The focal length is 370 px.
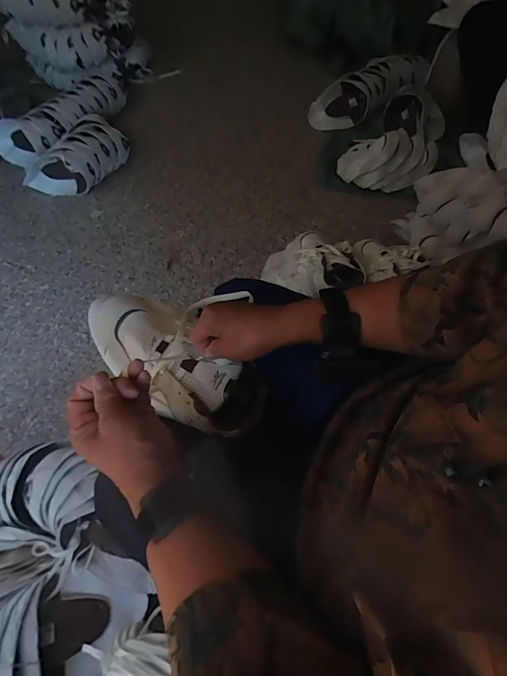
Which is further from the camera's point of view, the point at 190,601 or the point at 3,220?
the point at 3,220

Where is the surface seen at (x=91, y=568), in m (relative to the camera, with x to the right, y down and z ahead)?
(-0.277, 0.393, 0.688)

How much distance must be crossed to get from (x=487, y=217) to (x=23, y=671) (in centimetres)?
106.6

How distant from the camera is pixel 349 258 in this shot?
0.764 meters

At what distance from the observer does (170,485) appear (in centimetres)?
33.0

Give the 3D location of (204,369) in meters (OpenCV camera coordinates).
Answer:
(-0.055, 0.034, 0.428)

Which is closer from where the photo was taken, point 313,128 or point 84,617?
point 84,617

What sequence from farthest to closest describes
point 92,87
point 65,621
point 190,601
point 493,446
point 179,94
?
point 179,94, point 92,87, point 65,621, point 190,601, point 493,446

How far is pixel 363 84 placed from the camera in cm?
120.8

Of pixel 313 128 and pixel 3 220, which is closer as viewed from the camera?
pixel 3 220

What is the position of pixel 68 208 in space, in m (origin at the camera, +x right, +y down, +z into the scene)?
(-0.589, -0.418, 1.179)

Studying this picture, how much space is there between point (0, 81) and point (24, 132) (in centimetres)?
39.8

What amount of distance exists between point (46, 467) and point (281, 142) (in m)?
1.174

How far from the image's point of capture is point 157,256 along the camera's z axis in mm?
1081

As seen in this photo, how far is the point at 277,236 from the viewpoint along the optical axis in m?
1.092

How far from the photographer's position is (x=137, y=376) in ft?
1.273

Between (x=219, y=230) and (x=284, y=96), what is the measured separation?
780 millimetres

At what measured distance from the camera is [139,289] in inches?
41.39

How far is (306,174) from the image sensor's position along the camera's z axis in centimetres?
118.1

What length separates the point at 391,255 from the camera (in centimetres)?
76.2

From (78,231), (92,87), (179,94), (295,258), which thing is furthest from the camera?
(179,94)

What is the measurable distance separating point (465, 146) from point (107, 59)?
132.3 centimetres

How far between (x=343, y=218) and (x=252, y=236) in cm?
27.9
